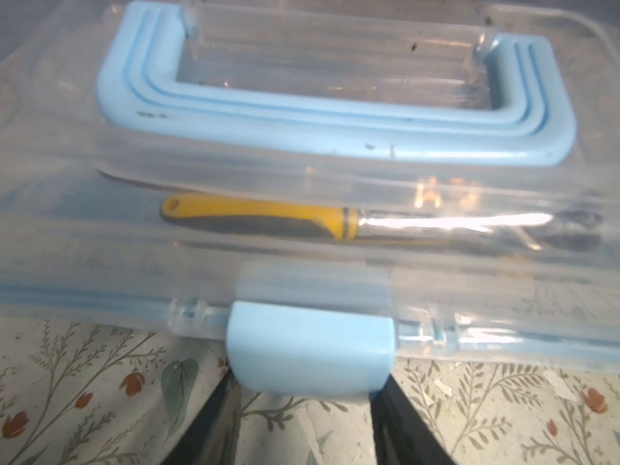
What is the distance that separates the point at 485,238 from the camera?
7.1 centimetres

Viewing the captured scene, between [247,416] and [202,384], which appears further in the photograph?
[202,384]

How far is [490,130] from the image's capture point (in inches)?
2.59

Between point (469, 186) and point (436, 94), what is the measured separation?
3.7 centimetres

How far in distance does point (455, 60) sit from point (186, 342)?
176 millimetres

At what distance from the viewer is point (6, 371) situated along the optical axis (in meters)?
0.141

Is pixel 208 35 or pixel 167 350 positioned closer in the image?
pixel 208 35

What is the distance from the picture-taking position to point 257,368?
0.071 meters

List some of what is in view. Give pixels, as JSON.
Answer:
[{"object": "blue latch", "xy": [309, 350]}]

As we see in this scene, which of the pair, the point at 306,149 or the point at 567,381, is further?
the point at 567,381

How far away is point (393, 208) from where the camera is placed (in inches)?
2.78

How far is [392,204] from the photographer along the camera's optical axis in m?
0.070

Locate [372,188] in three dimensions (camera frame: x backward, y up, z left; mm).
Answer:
(-67, 10, -16)

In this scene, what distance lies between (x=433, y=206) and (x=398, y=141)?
0.019 metres

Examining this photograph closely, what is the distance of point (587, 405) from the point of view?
0.491 ft

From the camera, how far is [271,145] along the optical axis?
0.063 m

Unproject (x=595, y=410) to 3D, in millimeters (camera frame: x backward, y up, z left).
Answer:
(-149, -93, -160)

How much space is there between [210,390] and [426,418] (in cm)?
11.8
